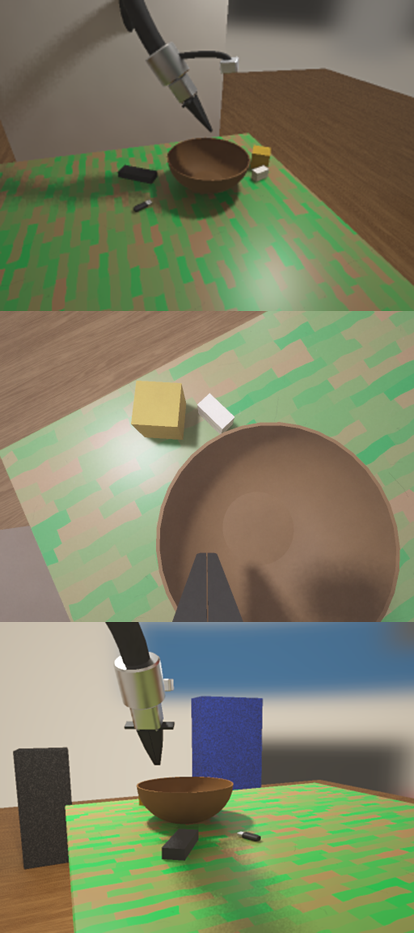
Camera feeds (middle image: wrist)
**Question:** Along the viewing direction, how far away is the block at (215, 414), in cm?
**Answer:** 24.6 cm

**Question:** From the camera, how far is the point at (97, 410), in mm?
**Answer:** 275 mm

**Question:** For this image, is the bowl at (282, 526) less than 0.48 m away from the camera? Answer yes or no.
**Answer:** yes

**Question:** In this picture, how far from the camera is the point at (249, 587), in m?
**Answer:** 0.231 m

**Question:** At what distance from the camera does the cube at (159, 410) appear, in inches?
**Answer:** 8.8 in

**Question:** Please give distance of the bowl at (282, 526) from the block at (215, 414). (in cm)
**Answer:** 14.7 cm

